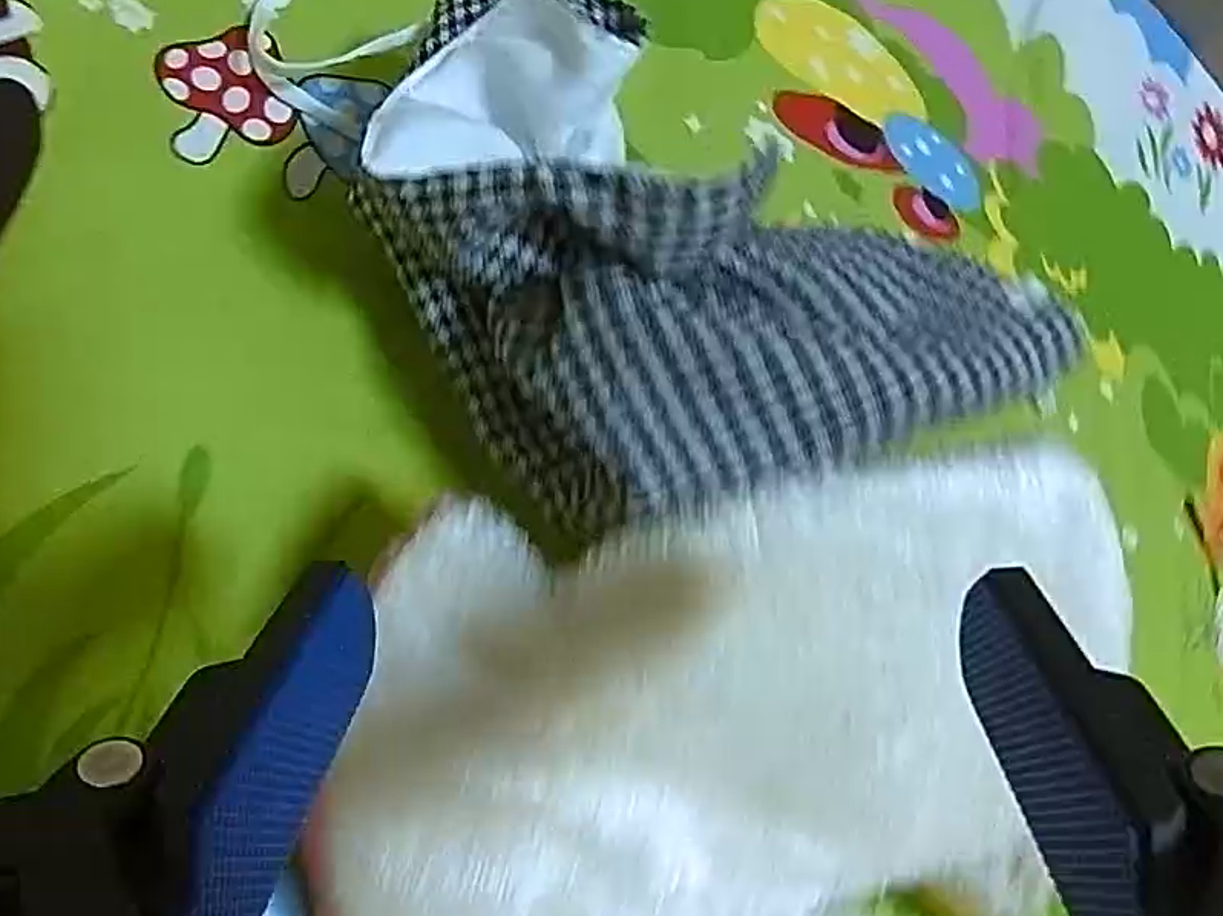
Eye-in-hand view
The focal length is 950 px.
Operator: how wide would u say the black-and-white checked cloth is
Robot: 53 millimetres
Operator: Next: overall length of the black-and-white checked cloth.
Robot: 130 millimetres
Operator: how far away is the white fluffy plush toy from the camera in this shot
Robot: 163 millimetres
